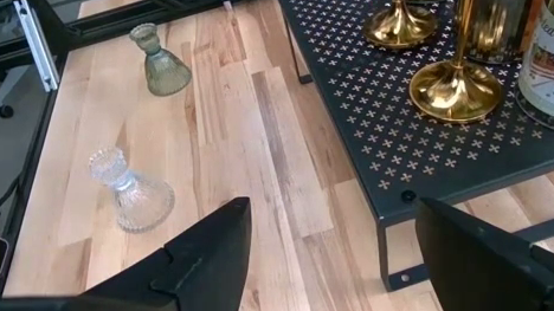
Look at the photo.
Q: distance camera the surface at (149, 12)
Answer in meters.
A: about 0.731 m
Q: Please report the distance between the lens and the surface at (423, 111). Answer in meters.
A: about 0.280 m
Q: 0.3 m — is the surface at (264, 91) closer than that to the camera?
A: no
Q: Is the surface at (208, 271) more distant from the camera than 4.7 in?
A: no
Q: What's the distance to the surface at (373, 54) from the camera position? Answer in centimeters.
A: about 33.5 cm
